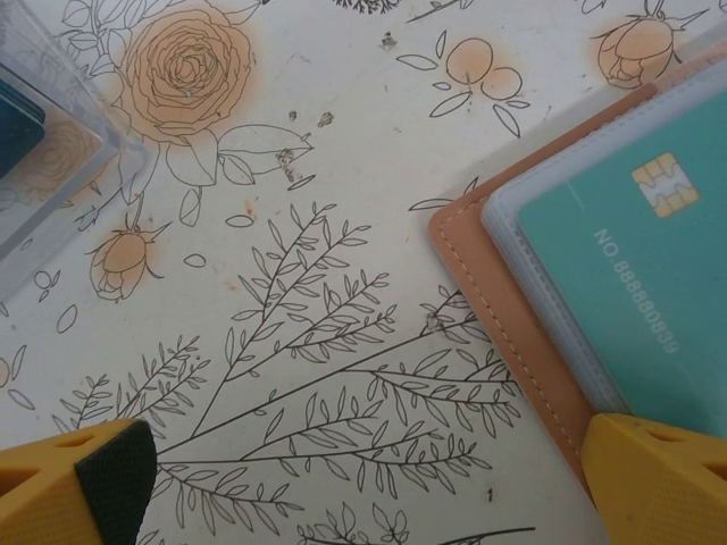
(1) If the gripper moved sideways into the teal credit card @ x=627, y=237, which side of the gripper, left or right, would trail behind the contact, as the camera sees it?
(A) right
(B) left
Solution: (B)
(2) The teal credit card @ x=627, y=237 would linger in the frame longest under a pan in which direction, right or left?
(A) right
(B) left
Solution: (A)
